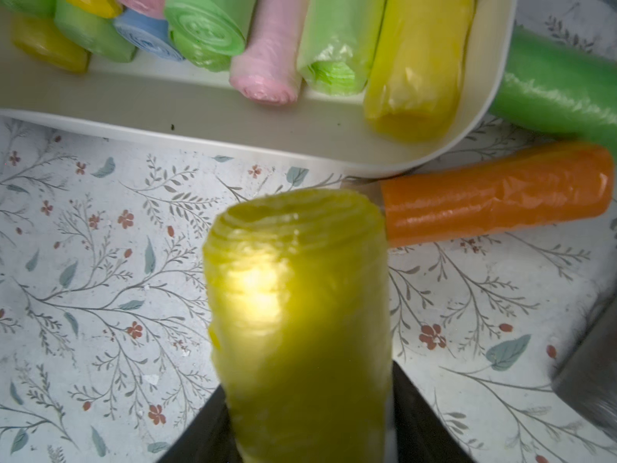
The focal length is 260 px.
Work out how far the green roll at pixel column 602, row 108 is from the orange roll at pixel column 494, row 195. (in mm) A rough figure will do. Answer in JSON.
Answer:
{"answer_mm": 72}
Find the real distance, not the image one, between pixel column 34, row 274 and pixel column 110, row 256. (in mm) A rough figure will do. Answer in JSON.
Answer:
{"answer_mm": 95}
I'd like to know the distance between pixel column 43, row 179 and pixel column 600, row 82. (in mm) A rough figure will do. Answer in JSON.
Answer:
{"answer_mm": 445}
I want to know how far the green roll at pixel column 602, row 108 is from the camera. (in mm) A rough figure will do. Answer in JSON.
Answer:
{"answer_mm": 133}
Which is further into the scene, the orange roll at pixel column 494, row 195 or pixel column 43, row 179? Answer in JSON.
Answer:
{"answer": "pixel column 43, row 179"}
